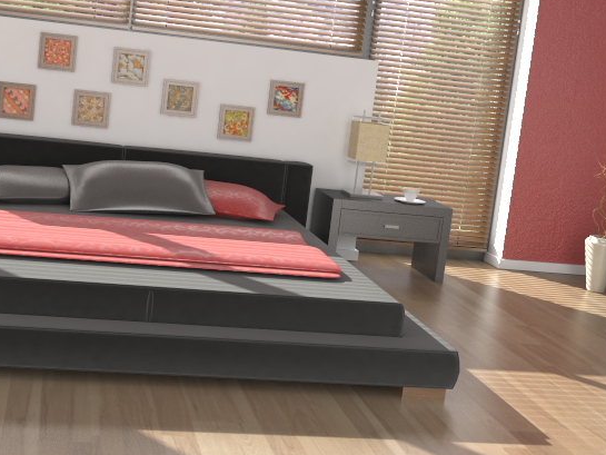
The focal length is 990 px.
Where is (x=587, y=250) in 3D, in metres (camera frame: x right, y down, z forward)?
(1.67, 0.13, 5.91)

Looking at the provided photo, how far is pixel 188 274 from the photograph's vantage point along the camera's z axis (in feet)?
12.0

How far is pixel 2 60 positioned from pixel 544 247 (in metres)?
3.51

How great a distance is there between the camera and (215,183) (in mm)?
5173

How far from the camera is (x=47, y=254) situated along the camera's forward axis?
11.8 feet

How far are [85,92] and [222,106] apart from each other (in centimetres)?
78

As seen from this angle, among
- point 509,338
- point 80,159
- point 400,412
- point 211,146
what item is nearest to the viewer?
point 400,412

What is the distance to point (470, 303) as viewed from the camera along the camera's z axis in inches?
205

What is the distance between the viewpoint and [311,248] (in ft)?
13.8

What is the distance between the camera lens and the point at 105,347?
322cm

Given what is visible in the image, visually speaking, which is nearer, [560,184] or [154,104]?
[154,104]

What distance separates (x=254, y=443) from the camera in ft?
9.67

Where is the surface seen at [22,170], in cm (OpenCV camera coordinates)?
(-139, -28, 481)

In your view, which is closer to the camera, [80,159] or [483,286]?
[80,159]

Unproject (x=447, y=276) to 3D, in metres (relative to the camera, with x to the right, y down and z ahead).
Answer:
(0.84, 0.28, 5.85)

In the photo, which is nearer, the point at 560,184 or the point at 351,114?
the point at 351,114

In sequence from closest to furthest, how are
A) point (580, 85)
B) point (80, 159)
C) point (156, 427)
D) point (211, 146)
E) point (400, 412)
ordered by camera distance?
1. point (156, 427)
2. point (400, 412)
3. point (80, 159)
4. point (211, 146)
5. point (580, 85)

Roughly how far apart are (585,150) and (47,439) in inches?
176

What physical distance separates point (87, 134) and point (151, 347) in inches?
98.8

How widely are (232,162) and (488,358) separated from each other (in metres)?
1.98

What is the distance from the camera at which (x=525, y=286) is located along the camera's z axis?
584 cm

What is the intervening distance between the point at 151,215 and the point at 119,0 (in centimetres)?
155

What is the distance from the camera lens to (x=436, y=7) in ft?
20.0
